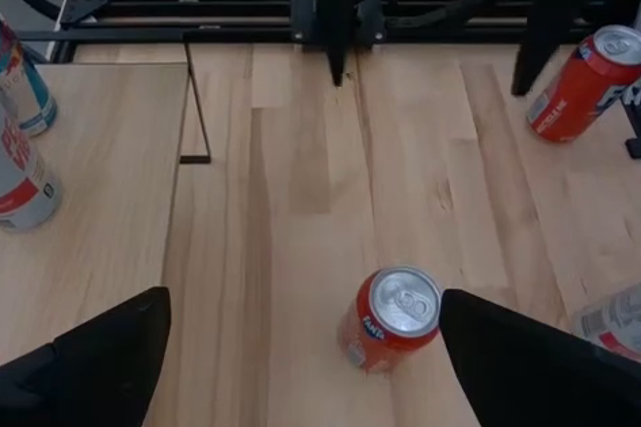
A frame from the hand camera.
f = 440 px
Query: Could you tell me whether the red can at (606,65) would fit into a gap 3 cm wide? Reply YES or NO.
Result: NO
